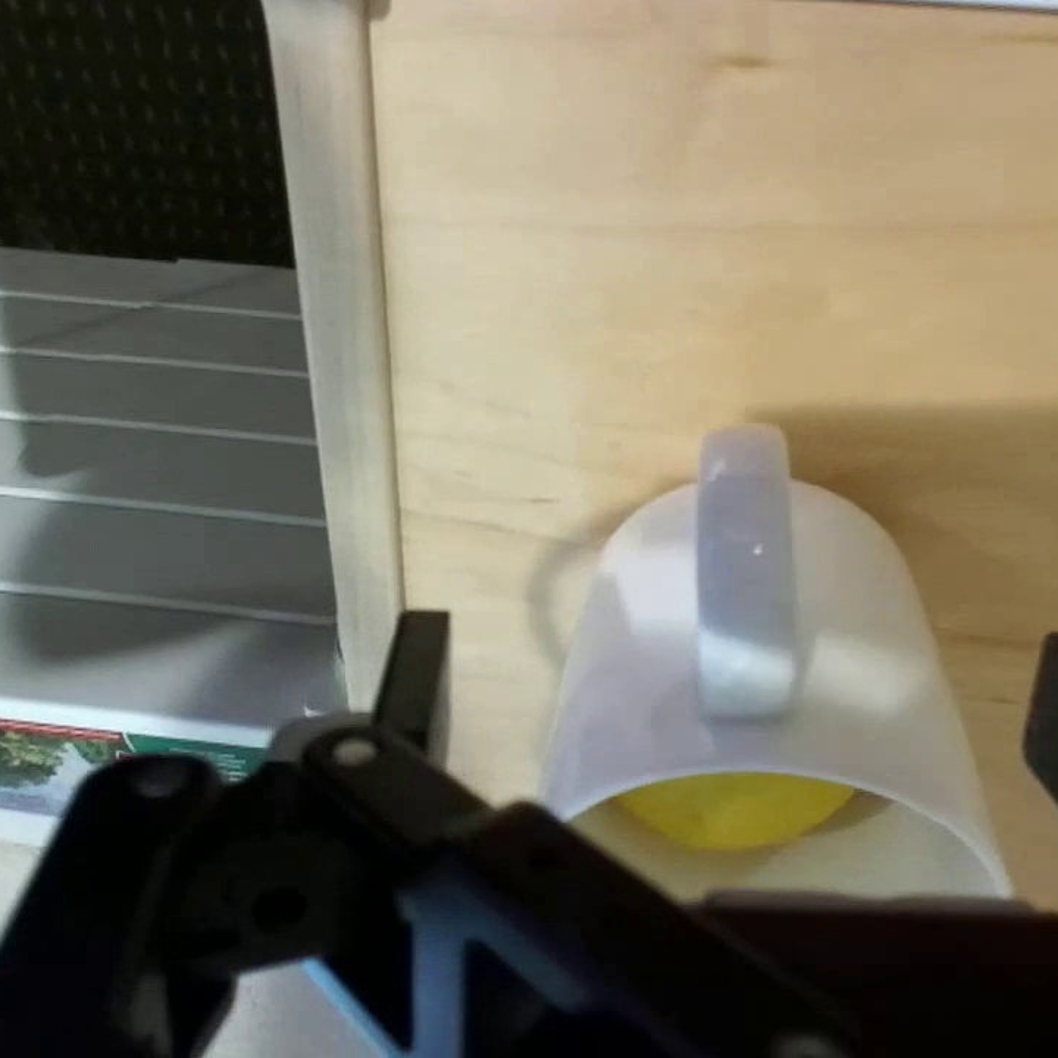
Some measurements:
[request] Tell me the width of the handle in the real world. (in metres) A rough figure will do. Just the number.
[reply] 0.02
